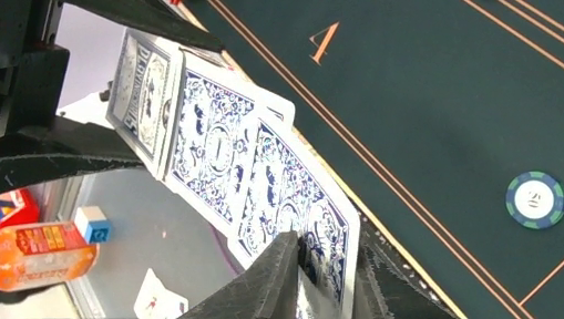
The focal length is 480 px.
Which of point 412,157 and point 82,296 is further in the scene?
point 82,296

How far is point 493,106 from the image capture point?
35.0cm

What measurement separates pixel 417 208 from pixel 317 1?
225 millimetres

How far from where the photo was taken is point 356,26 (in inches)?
17.47

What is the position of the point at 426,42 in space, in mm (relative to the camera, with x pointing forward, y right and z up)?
(391, 119, 96)

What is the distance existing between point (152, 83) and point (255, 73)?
30.3 centimetres

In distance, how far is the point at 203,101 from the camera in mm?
213

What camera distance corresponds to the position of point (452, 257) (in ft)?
1.229

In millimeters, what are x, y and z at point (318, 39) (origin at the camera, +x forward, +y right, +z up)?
(478, 37, 118)

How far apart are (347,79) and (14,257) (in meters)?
0.578

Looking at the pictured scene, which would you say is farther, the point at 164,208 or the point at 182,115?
the point at 164,208

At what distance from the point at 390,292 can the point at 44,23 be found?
21.6 centimetres

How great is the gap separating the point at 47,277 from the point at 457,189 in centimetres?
67.3

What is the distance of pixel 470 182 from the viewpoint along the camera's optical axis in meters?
0.364

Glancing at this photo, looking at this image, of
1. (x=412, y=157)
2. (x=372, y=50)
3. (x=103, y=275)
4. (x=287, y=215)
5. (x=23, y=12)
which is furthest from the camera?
(x=103, y=275)

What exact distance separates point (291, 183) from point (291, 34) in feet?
1.241

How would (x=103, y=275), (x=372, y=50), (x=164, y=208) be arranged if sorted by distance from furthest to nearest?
(x=103, y=275), (x=164, y=208), (x=372, y=50)

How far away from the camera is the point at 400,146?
410 mm

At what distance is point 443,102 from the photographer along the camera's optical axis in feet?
1.246

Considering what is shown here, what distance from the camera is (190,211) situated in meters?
0.636

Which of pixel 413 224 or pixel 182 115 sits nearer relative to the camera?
pixel 182 115

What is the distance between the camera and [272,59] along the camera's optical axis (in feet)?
1.729

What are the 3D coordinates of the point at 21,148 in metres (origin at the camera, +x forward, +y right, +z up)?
(0.233, -0.120, 0.005)
